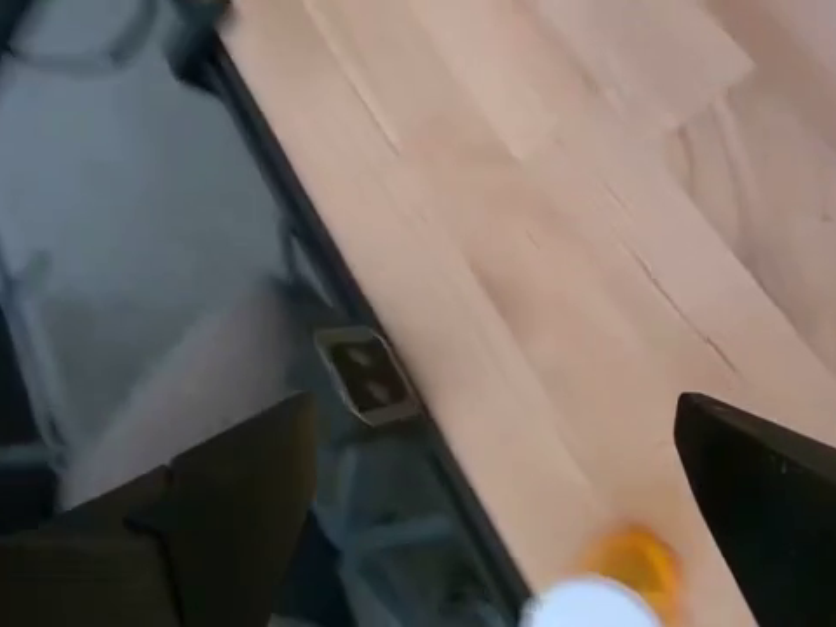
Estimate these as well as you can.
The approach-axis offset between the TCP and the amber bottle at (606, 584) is 34 mm.
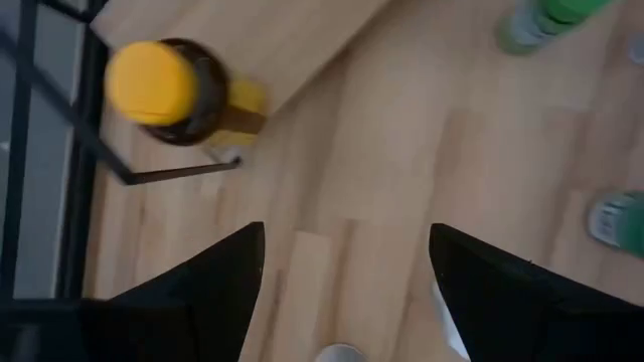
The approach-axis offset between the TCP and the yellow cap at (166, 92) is 96 mm.
